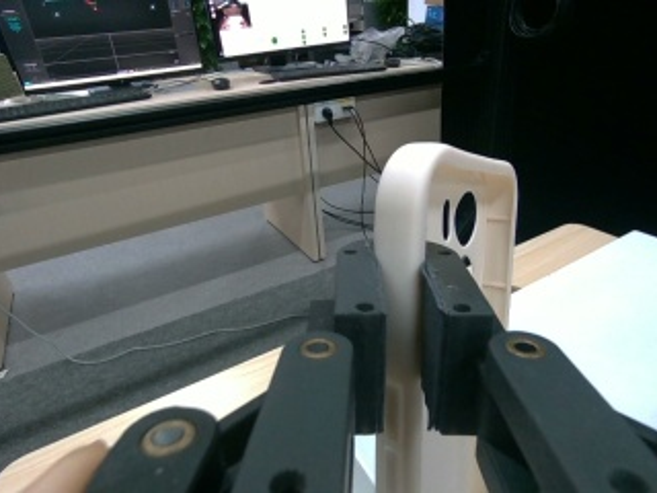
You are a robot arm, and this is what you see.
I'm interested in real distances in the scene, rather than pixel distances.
The vector from the spot at 40,280 to the spot at 588,224 has a length of 2.26 m.
The vector from the spot at 93,387 to the spot at 109,385 has a length of 0.05 m.
The vector from the spot at 584,140 to the spot at 350,66 has a length of 0.93 m.
From the camera's viewpoint, the farther of the spot at 93,387 and the spot at 350,66 is the spot at 350,66.
From the look of it, the spot at 588,224 is 1.27 m from the camera.
In the comparison between the spot at 40,280 and the spot at 109,385, the closer to the camera is the spot at 109,385.
